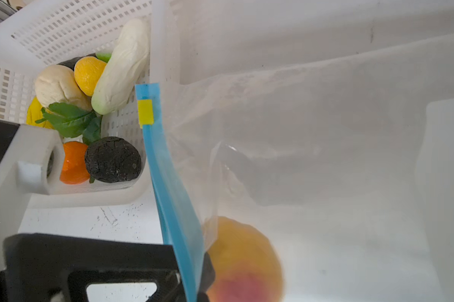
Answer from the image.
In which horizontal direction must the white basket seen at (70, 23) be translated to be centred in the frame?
right
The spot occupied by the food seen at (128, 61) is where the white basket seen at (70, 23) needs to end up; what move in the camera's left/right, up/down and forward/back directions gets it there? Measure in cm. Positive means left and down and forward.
(-8.0, 5.0, -0.7)
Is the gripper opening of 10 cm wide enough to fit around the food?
yes
